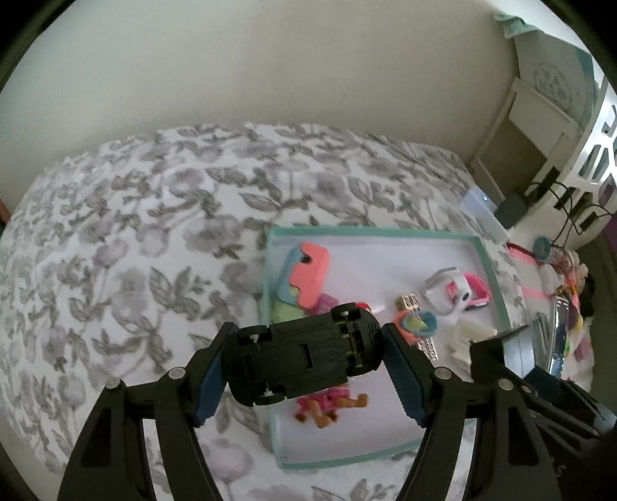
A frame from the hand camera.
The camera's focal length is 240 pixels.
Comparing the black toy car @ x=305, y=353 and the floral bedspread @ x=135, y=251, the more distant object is the floral bedspread.
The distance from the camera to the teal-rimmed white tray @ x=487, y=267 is 26.0 centimetres.
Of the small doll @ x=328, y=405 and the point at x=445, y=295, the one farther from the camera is the point at x=445, y=295.
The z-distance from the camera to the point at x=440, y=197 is 34.8 centimetres.
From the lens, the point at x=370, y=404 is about 18.9 centimetres away.
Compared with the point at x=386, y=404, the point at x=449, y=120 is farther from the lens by 22.1 centimetres.
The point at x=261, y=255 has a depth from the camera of 26.1 centimetres.
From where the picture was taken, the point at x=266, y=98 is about 39.5 centimetres away.
